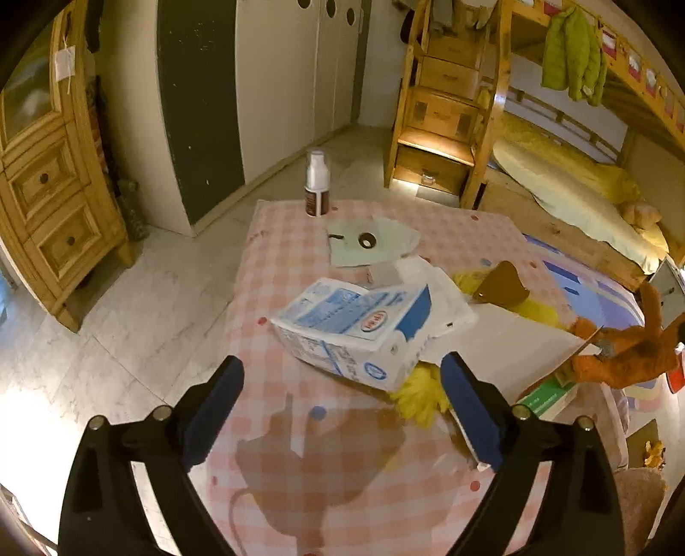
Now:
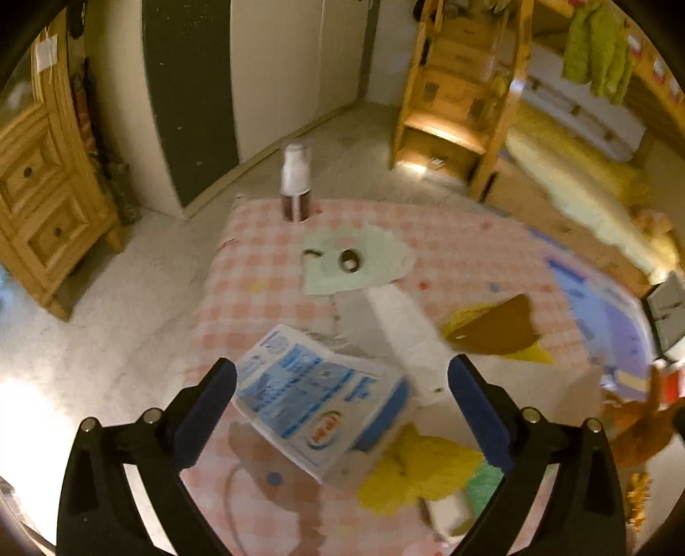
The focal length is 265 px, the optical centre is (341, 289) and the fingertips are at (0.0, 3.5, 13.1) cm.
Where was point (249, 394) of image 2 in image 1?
[303, 321]
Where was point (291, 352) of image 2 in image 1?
[334, 293]
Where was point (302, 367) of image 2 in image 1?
[344, 300]
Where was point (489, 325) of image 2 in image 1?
[484, 283]
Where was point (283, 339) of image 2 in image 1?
[326, 287]
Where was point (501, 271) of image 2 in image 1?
[491, 251]
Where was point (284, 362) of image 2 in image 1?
[329, 300]
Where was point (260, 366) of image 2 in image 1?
[309, 304]
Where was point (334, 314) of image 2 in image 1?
[359, 279]
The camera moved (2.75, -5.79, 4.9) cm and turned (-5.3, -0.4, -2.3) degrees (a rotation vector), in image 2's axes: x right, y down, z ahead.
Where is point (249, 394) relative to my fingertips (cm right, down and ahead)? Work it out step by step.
Same point in image 1: (303, 321)
Lens distortion: too large to triangulate
Depth by eye ~ 13.6 cm
Right of the camera ~ -5.3 cm
Down from the camera ~ 6.0 cm
From the fingertips = (right, down, depth) - fingertips = (-5.3, 6.0, 13.6) - (0.0, 3.5, 13.1) = (-5.3, 2.5, 0.5) cm
Between the fingers? no
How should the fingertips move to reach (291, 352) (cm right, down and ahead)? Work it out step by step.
Same point in image 1: (334, 293)
Lens distortion: small
With the camera's turn undone = (334, 293) rotated by (5.3, 0.4, 2.3) degrees = (336, 268)
Parallax in y = 268 - 352 = -84 px
Pixels from centre = 268 - 289 = -21 px
Depth = (focal length * move down - pixels from centre * move ahead) / parallax = (265 * (-5.79) - (-21) * 4.9) / (-84) = (-1534.35 - (-102.9)) / (-84) = -1431.45 / (-84) = 17.0 cm
Right of the camera ~ -3.3 cm
Down from the camera ~ 4.2 cm
From the fingertips = (right, down, depth) - fingertips = (-3.3, 4.2, 17.0) - (0.0, 3.5, 13.1) = (-3.3, 0.7, 3.9) cm
Between the fingers? no
